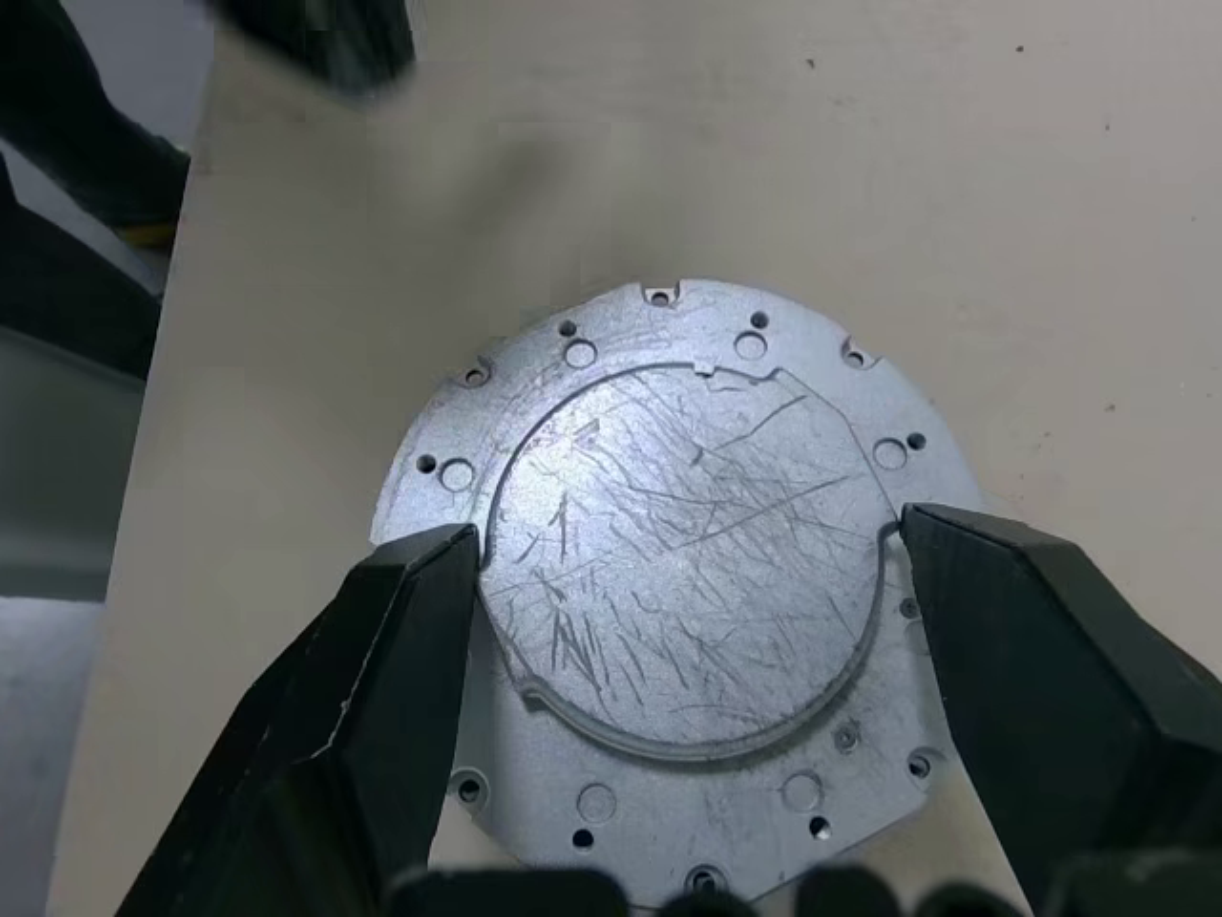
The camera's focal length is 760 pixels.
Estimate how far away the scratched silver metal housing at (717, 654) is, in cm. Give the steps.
Real size ≈ 8.2 cm
Edge pixels: (607, 294), (787, 879)
Size in the image = √((787 − 607)² + (879 − 294)²) = 612 px
Depth = focal length × real size / size in the image = 760 × 8.2 / 612 = 10.2 cm
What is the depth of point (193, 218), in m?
0.16
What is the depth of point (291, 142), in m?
0.17
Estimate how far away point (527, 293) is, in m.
0.15
